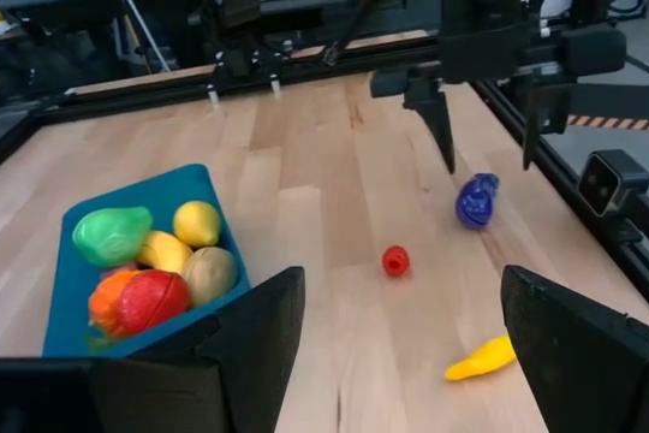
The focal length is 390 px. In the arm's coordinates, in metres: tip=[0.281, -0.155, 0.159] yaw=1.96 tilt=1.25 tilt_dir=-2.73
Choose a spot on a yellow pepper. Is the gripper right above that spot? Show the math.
Yellow pepper: at (494, 355)
Where the gripper would land: below the image
Offset right in the image ≈ 0.064 m
Offset up in the image ≈ 0.066 m
Image right, in the arm's axes = (cos(yaw), sin(yaw)) = (cos(1.96), sin(1.96)) = (-0.379, 0.925)
Image up, in the arm's axes = (-sin(yaw), cos(yaw)) = (-0.925, -0.379)
Move = offset right × image right + offset up × image up = 0.064 × (-0.379, 0.925) + 0.066 × (-0.925, -0.379) = (-0.085, 0.034) m
New position = tip + move = (0.281, -0.155) + (-0.085, 0.034) = (0.196, -0.121) m
Length of the move = √((-0.085)² + 0.034²) = 0.092 m
Lined up (within 0.02 m)? 0.092 ≥ 0.02, so no
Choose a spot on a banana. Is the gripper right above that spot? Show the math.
Banana: at (166, 253)
Where the gripper would land: below the image
Offset right in the image ≈ -0.185 m
Offset up in the image ≈ 0.165 m
Image right, in the arm's axes = (cos(yaw), sin(yaw)) = (cos(1.96), sin(1.96)) = (-0.379, 0.925)
Image up, in the arm's axes = (-sin(yaw), cos(yaw)) = (-0.925, -0.379)
Move = offset right × image right + offset up × image up = -0.185 × (-0.379, 0.925) + 0.165 × (-0.925, -0.379) = (-0.083, -0.234) m
New position = tip + move = (0.281, -0.155) + (-0.083, -0.234) = (0.198, -0.389) m
Length of the move = √((-0.083)² + (-0.234)²) = 0.248 m
Lined up (within 0.02 m)? 0.248 ≥ 0.02, so no
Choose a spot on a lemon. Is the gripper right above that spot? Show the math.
Lemon: at (197, 218)
Where the gripper would land: below the image
Offset right in the image ≈ -0.167 m
Offset up in the image ≈ 0.201 m
Image right, in the arm's axes = (cos(yaw), sin(yaw)) = (cos(1.96), sin(1.96)) = (-0.379, 0.925)
Image up, in the arm's axes = (-sin(yaw), cos(yaw)) = (-0.925, -0.379)
Move = offset right × image right + offset up × image up = -0.167 × (-0.379, 0.925) + 0.201 × (-0.925, -0.379) = (-0.123, -0.231) m
New position = tip + move = (0.281, -0.155) + (-0.123, -0.231) = (0.158, -0.386) m
Length of the move = √((-0.123)² + (-0.231)²) = 0.262 m
Lined up (within 0.02 m)? 0.262 ≥ 0.02, so no
